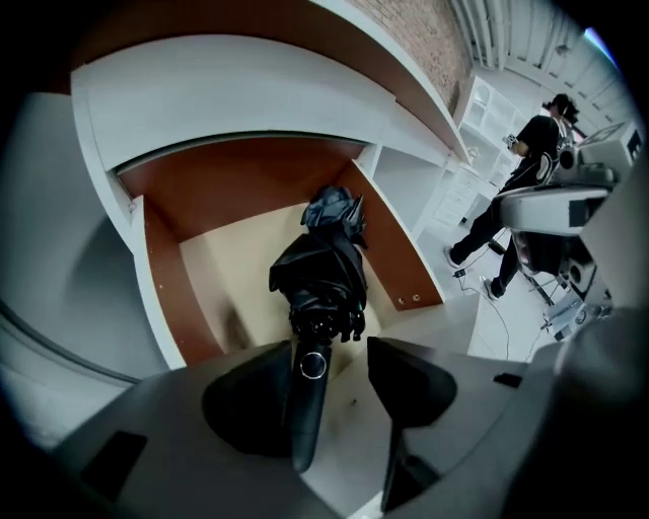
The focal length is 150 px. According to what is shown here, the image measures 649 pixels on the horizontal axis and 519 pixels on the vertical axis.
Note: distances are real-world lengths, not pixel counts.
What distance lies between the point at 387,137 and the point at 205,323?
36.1 centimetres

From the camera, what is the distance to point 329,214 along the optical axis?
18.0 cm

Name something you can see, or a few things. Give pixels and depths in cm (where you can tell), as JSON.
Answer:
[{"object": "umbrella", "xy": [325, 269]}, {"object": "drawer floor", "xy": [218, 263], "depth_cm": 18.0}, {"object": "person", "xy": [538, 136]}]

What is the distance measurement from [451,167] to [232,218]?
881 mm

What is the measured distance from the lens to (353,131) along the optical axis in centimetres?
15.1

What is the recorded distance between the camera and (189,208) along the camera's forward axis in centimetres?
12.9

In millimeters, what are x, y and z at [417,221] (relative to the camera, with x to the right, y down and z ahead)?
(423, -191, 648)

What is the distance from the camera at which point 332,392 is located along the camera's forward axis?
16.2 centimetres

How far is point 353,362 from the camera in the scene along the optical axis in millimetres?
206

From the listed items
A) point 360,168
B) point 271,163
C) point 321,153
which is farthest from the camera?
point 360,168

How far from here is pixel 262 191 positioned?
0.185 metres

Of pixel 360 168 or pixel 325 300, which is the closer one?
pixel 325 300

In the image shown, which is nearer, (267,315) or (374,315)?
(267,315)

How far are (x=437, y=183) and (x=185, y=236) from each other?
78.9 cm

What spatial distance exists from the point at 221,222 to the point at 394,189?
709mm

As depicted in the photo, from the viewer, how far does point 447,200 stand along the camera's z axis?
4.582 feet

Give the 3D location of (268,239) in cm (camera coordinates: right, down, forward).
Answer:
(-9.0, -3.4, 22.3)

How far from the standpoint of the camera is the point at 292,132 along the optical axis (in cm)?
12.7
